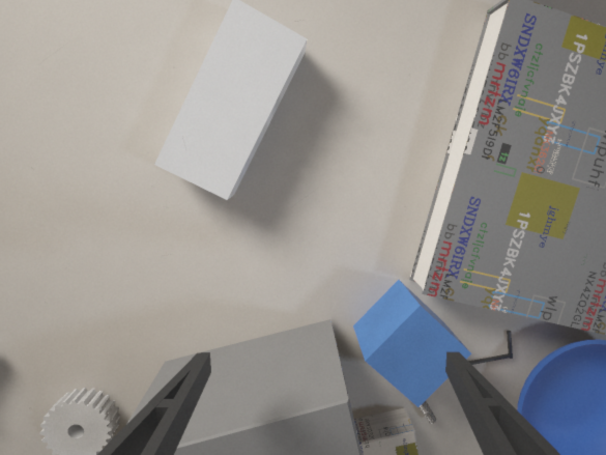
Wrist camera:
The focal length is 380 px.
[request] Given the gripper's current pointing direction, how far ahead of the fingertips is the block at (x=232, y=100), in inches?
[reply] 3.0 inches
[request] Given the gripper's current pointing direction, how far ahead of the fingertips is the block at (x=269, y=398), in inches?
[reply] 1.1 inches
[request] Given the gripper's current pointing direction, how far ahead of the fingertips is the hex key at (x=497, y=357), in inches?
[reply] 4.1 inches
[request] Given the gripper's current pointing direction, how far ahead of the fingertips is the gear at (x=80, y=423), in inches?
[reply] 2.7 inches
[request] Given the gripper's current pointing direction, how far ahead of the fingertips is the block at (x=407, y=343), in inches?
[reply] 2.3 inches
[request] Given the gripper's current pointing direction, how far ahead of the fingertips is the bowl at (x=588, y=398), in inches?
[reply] 4.2 inches
